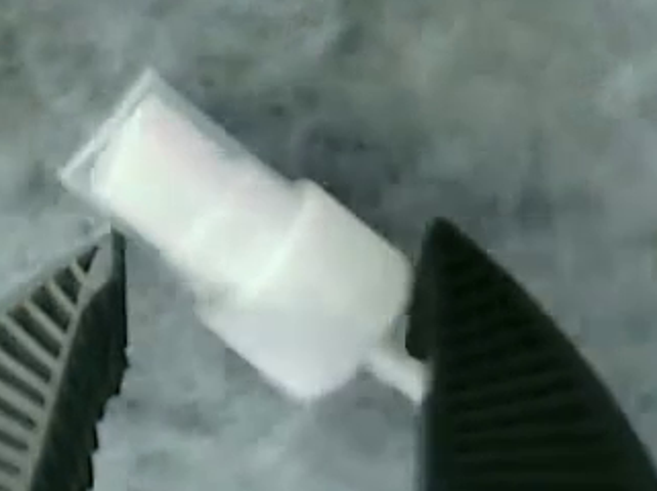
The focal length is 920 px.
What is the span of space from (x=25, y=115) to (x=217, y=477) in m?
0.061

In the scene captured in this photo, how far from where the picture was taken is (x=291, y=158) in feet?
0.390

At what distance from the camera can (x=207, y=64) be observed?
11.2 centimetres

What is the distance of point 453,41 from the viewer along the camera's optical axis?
114mm

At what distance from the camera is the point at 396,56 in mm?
114

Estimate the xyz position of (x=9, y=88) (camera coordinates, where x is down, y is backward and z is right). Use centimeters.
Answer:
(-1.9, -11.1, -4.0)

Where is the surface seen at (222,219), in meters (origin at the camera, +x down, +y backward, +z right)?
(-0.003, -0.112, -0.013)

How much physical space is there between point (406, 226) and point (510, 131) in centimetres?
1.8

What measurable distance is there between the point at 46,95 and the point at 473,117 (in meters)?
0.054

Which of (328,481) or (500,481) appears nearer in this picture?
(500,481)

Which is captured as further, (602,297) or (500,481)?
(602,297)

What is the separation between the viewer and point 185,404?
13.4 centimetres

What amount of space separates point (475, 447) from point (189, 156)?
0.153 feet

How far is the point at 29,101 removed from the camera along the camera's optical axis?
11.2 cm

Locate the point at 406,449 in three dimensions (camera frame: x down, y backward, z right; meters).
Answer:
(0.029, -0.141, 0.011)

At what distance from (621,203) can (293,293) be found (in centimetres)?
4.5

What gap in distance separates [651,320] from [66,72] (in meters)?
0.086

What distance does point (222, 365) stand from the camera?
13.2cm

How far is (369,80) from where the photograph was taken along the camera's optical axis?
0.378 feet

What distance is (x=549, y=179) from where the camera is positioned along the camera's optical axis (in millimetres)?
123
